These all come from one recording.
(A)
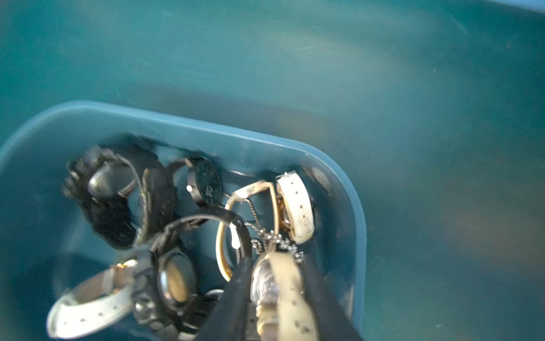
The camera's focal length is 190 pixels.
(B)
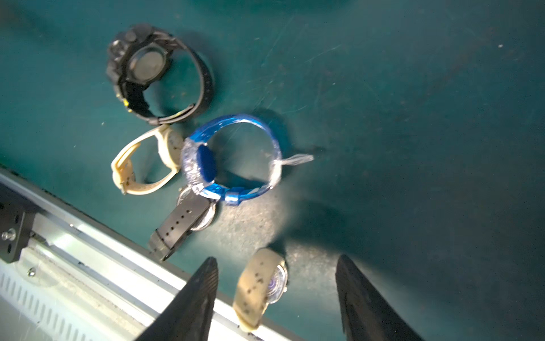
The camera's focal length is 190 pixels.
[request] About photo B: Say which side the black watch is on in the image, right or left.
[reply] Left
